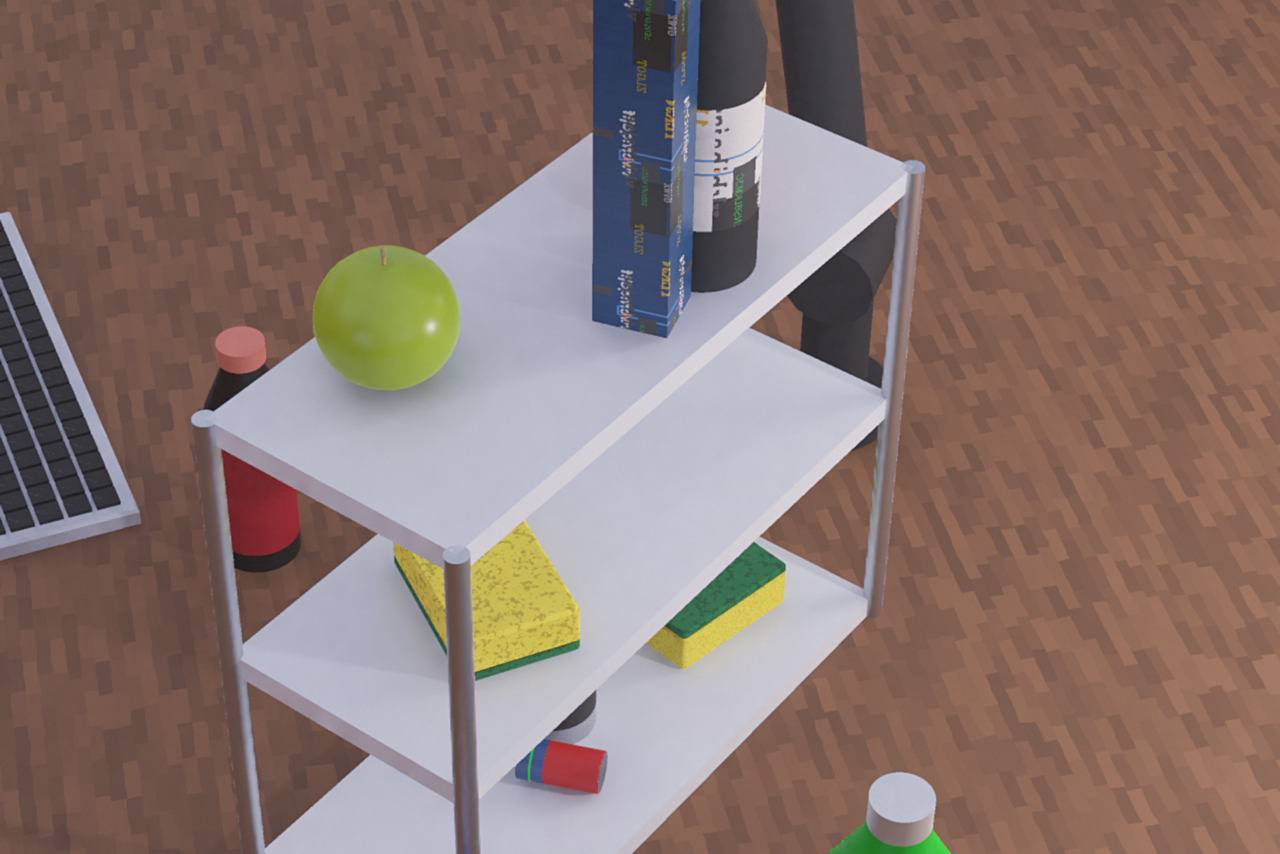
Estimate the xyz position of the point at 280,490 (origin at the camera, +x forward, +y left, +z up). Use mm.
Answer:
(1782, 227, -40)

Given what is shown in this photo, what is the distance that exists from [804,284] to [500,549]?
1.280 ft

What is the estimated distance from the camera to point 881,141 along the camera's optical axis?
7.212 feet

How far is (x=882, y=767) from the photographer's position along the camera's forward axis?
169.5 cm

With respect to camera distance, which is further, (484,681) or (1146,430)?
(1146,430)

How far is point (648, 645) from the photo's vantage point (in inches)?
68.93

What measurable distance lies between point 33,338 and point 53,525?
7.73 inches

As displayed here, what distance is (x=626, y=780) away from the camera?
5.461 feet

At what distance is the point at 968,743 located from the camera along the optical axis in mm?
1711

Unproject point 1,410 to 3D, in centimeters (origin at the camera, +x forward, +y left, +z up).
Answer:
(191.0, 43.3, 1.1)

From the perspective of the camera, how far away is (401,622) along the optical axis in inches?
60.16

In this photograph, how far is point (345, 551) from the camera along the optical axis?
1833 millimetres

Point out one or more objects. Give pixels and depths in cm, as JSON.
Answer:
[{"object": "battery", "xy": [564, 766], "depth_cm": 164.2}]

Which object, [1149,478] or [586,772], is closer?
[586,772]

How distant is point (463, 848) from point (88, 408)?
0.591m

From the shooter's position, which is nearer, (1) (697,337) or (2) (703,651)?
(1) (697,337)

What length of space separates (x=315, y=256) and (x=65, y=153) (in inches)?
9.47

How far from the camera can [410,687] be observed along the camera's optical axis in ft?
4.891
